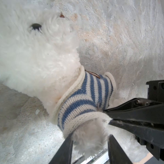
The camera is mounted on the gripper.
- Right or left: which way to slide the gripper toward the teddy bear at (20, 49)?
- Left
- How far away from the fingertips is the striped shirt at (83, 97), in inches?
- Approximately 1.7 inches
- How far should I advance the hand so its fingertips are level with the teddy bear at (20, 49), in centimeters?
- Approximately 4.3 centimeters
